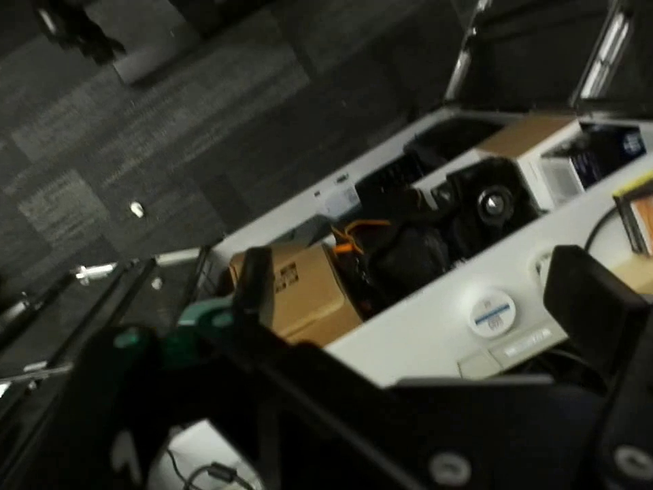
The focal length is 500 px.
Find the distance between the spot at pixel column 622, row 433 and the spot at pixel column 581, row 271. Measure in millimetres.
73mm
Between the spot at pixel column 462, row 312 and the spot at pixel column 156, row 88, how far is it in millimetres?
867mm
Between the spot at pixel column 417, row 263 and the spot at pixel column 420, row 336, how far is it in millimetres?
197mm
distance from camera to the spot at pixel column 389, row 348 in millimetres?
688mm
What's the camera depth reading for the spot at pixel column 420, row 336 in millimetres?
690mm
